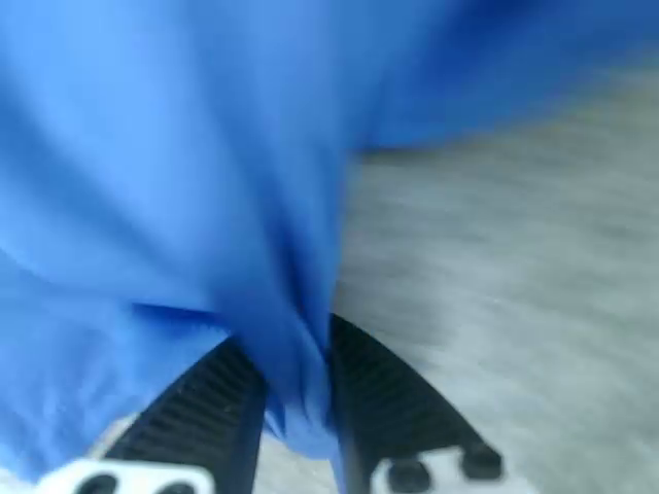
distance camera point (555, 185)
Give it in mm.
Looks like 131 mm.

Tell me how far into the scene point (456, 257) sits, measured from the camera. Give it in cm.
Approximately 14.5 cm.

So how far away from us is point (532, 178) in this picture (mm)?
130 mm or so.

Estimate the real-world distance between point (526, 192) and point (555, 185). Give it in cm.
approx 0.8 cm

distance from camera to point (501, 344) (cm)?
Around 17.1 cm.

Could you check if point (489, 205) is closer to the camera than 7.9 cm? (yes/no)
no

